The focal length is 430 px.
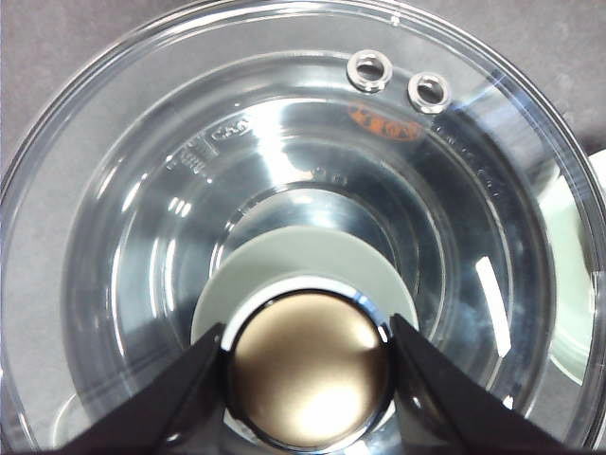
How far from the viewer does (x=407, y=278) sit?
0.986ft

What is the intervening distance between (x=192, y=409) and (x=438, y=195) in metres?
0.216

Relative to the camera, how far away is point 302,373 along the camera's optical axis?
0.097m

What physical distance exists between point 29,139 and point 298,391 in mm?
136

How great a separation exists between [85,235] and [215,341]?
134 mm

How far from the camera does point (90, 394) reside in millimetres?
195

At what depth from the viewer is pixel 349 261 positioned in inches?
5.14

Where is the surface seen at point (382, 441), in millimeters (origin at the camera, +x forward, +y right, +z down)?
(70, 11, 35)

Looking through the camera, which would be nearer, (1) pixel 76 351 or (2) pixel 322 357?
(2) pixel 322 357

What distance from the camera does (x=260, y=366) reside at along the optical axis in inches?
3.81

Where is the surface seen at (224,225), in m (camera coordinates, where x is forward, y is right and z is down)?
(0.289, -0.061, -0.001)

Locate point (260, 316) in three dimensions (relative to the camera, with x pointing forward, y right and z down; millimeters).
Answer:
(102, -13, 21)

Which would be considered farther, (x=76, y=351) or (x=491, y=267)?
(x=491, y=267)

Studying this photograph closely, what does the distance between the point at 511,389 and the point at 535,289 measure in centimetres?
4.8

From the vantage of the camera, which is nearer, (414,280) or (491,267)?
(491,267)

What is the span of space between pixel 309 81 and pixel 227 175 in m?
0.089

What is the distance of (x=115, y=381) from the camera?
208mm

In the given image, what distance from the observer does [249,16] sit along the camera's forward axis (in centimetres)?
16.4

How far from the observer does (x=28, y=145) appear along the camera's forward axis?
157 mm

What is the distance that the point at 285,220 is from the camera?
11.81 inches

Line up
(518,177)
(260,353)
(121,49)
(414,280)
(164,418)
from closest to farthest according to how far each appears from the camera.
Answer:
(164,418)
(260,353)
(121,49)
(518,177)
(414,280)

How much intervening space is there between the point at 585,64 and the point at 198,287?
1.172ft

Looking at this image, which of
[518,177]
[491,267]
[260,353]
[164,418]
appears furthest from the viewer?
[491,267]
